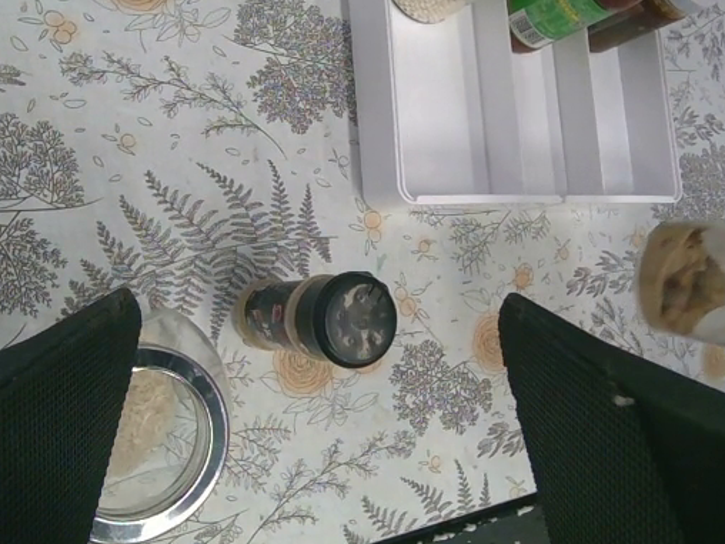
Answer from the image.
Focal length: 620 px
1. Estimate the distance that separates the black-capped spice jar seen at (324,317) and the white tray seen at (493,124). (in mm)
approx. 241 mm
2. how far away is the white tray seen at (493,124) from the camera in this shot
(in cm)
approx. 43.4 cm
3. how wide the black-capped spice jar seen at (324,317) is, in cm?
approx. 3.5 cm
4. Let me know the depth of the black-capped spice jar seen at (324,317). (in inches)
approx. 10.0 in
